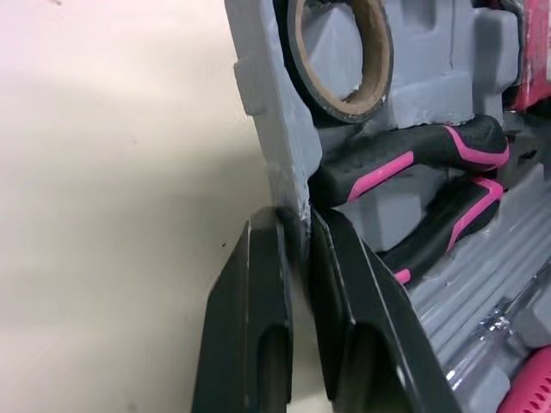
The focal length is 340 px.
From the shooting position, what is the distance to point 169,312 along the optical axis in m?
0.12

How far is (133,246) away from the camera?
4.79 inches

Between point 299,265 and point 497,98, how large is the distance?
122 millimetres

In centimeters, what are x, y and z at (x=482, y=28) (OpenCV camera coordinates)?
(8.4, -7.2, 13.3)

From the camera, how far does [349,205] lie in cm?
10.6

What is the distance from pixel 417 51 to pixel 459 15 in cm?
2.9

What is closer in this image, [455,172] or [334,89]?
[334,89]

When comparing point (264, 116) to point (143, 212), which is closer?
point (264, 116)

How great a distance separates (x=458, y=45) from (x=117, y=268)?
0.15 metres

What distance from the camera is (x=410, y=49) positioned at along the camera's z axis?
0.11m

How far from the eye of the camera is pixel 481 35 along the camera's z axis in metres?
0.13

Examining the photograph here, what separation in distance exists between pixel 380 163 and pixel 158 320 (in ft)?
0.29

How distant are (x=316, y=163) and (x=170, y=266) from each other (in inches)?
2.69

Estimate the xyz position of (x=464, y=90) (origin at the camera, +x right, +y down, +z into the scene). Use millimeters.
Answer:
(76, -46, 132)

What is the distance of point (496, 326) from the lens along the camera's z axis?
0.443 feet

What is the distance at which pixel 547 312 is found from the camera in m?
0.14

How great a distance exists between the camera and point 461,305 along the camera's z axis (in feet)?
0.43

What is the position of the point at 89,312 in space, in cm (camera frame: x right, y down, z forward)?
(-6.1, 3.5, 10.9)

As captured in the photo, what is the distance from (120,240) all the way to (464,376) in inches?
5.29

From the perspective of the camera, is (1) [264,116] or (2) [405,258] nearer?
(1) [264,116]

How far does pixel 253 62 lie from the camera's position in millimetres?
78
